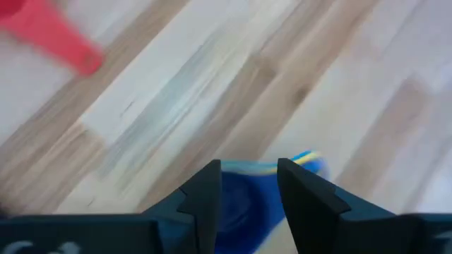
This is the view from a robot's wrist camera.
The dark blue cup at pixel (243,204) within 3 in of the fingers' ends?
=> No
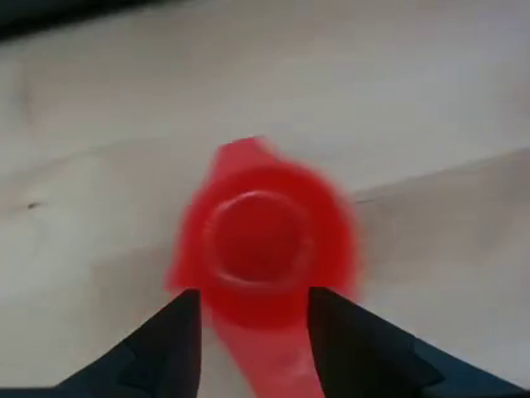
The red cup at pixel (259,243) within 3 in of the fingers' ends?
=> Yes
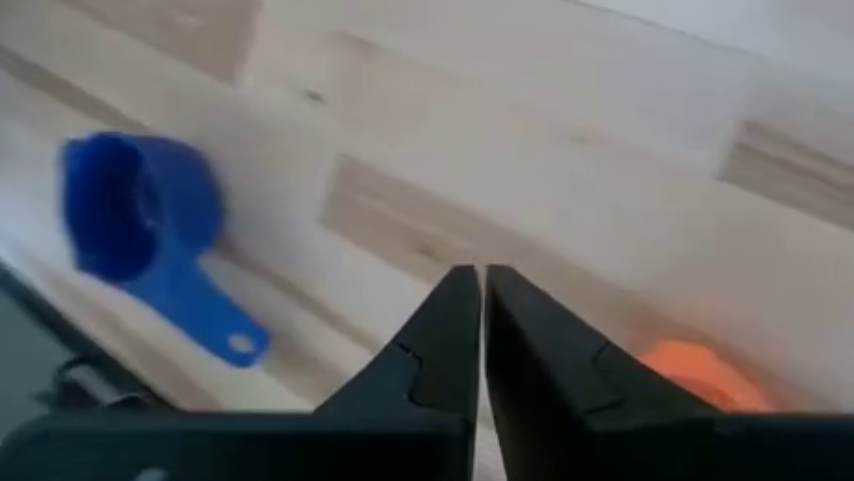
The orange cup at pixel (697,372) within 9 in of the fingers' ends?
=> Yes
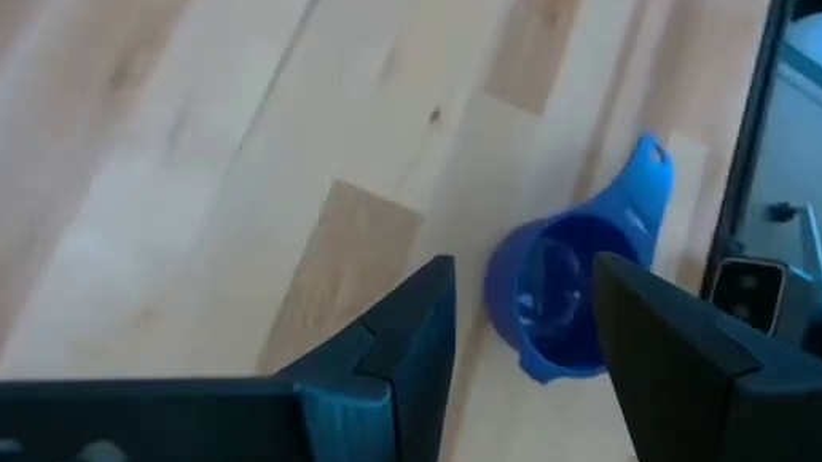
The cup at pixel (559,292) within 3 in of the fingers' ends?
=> No
